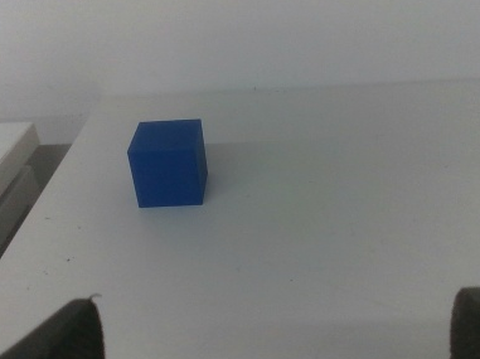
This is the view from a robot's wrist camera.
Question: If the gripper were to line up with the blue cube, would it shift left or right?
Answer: left

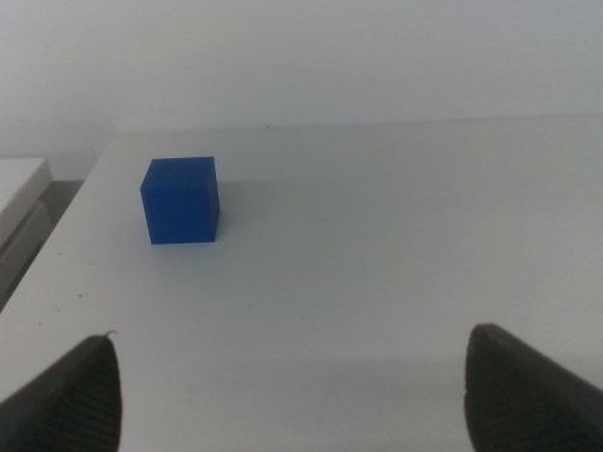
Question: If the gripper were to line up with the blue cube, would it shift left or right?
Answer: left

